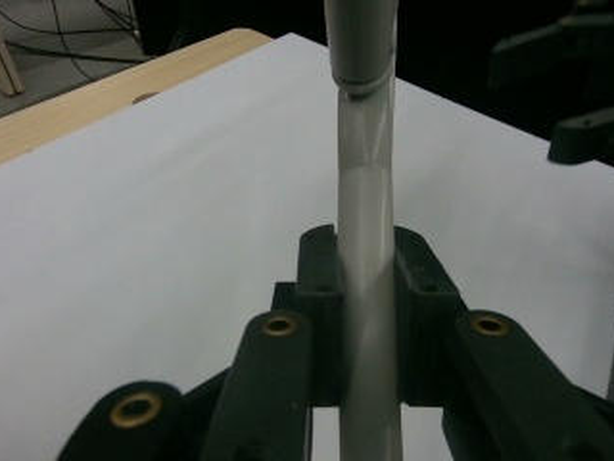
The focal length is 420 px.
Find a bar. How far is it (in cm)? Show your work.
Pixel: (365, 210)
Edges: (337, 230), (395, 230)
Size in the image = 395 - 337 = 58 px
Real size ≈ 1.4 cm
Depth = focal length · real size / size in the image = 420 · 1.4 / 58 = 10.1 cm
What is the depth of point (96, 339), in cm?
26.8
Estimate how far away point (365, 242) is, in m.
0.096
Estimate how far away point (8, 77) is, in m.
1.403
